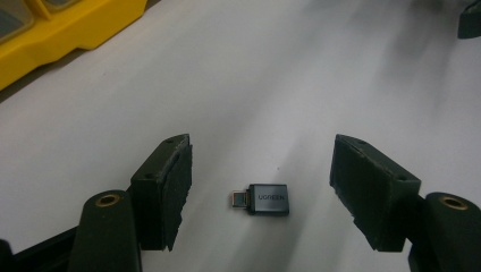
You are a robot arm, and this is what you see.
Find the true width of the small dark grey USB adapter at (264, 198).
0.014 m.
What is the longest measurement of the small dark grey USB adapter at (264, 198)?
0.026 m.
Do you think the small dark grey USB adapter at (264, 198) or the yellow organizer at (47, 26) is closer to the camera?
The small dark grey USB adapter.
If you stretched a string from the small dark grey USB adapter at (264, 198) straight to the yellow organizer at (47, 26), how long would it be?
0.158 m.
